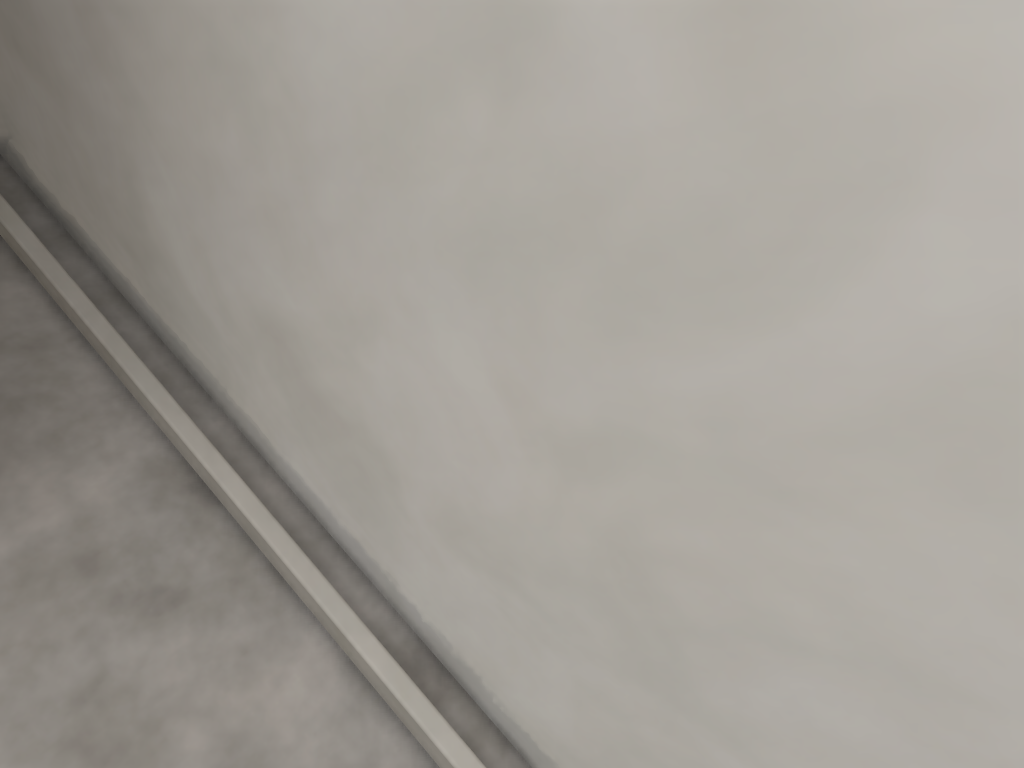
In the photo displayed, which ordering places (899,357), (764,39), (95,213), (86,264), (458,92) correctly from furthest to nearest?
1. (86,264)
2. (95,213)
3. (458,92)
4. (899,357)
5. (764,39)

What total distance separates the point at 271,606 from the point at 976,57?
59.38 inches

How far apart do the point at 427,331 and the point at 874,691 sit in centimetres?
65.8

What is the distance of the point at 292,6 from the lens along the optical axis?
0.64 metres

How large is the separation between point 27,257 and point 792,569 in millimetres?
1993

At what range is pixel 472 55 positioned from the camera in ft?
1.70

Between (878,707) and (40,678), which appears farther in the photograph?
(40,678)

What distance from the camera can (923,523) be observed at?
45.3 centimetres

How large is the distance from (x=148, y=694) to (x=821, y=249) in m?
1.46

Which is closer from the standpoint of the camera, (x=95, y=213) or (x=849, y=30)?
(x=849, y=30)

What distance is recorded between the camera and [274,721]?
3.945ft

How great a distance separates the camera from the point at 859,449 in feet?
1.50

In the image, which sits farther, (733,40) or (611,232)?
(611,232)

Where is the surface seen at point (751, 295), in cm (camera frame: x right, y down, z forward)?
(19.9, -7.3, 45.5)

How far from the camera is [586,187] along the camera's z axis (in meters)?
0.51

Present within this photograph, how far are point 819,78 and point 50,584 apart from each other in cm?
161.6

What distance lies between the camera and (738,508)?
566 millimetres

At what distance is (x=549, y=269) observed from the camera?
1.896 feet

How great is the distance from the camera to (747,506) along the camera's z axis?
55.8cm

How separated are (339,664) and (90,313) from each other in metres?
1.14

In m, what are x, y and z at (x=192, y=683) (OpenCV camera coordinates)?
(-0.694, 0.651, 1.192)

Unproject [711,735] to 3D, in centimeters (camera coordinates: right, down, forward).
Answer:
(28.5, 50.2, 78.5)

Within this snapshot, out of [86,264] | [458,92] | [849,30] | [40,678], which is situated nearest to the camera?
[849,30]
